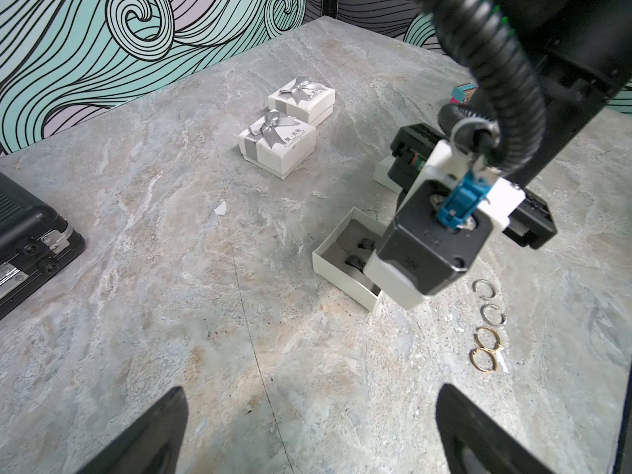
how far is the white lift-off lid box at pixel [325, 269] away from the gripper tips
0.17m

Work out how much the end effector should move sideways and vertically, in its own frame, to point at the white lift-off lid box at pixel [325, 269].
right: 0.01m, down: 0.05m

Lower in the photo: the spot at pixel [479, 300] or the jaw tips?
the jaw tips

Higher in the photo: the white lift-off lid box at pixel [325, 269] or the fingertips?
the white lift-off lid box at pixel [325, 269]

